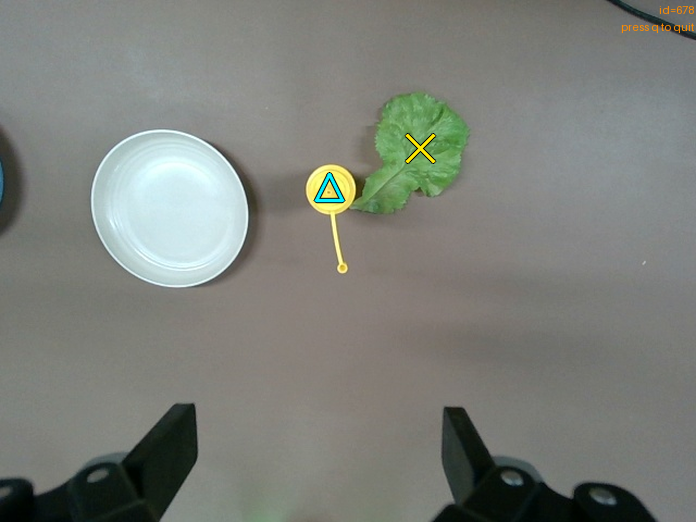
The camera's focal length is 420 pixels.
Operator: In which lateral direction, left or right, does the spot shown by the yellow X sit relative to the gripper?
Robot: right
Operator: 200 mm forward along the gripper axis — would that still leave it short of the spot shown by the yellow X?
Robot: Yep.
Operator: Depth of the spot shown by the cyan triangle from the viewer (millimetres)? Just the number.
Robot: 391
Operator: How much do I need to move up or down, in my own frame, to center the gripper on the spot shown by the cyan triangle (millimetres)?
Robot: up 102
